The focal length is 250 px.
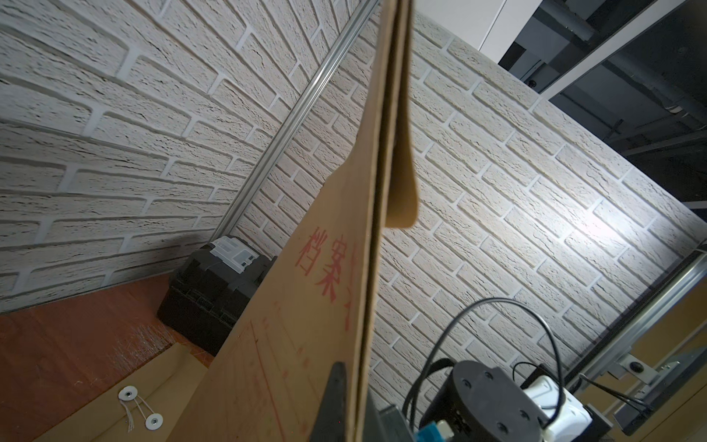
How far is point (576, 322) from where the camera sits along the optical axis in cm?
65.6

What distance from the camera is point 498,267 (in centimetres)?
68.0

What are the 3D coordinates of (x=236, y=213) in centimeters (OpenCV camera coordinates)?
(-35.3, -4.2, 78.4)

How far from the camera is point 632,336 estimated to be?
620mm

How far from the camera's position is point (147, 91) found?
0.39 m

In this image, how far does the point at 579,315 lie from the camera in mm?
654

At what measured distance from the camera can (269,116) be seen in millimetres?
664

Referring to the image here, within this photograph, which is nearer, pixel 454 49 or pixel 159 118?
pixel 159 118

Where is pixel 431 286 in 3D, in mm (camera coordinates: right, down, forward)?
(239, 159, 716)

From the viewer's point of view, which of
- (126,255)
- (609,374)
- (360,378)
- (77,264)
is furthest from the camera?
(609,374)

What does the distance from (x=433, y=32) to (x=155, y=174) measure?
2.435ft

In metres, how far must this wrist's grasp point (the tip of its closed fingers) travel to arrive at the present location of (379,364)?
0.76

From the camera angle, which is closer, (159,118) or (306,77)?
(159,118)

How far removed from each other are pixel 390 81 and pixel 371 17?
2.612ft

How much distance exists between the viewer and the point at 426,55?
669 millimetres

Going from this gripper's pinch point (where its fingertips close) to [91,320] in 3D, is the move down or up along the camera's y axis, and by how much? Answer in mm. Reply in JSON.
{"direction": "down", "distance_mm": 110}

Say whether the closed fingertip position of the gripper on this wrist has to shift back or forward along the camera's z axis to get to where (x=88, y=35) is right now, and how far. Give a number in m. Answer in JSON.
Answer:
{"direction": "forward", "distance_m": 0.202}

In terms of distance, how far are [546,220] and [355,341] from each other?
77.1 centimetres

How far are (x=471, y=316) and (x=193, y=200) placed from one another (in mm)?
802

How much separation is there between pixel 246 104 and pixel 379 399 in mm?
854

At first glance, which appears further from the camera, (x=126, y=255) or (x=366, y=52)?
(x=366, y=52)

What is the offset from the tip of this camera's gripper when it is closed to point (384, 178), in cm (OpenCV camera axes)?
(1.2, -6.5, -1.5)

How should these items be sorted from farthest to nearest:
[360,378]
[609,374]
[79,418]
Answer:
[609,374]
[79,418]
[360,378]

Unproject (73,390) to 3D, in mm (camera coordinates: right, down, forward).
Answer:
(-415, 229, 374)

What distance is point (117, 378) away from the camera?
16.48 inches

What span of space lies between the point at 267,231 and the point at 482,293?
66.4 centimetres

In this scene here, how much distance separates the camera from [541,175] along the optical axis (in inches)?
25.24
